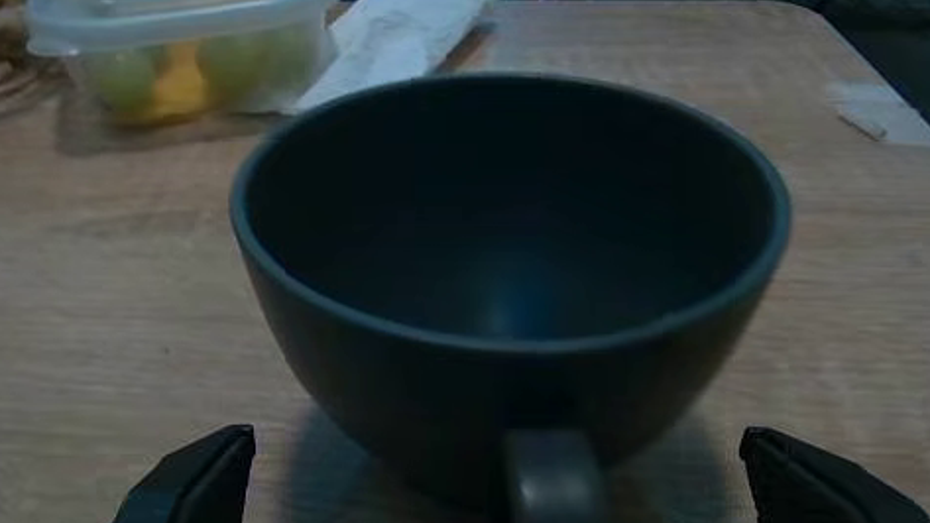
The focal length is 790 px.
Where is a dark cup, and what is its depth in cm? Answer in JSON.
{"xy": [512, 272], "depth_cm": 19.2}
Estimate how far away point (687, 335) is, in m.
0.110
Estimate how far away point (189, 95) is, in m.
0.319
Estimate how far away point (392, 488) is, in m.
0.179
